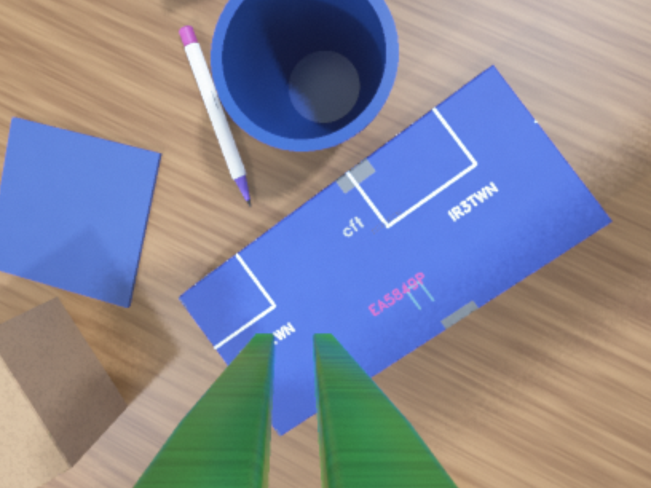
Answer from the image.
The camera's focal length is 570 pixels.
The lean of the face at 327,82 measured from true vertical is 90°.
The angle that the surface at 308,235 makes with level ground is 0°.
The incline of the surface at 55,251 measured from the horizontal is 0°.
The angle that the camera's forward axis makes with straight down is 10°.
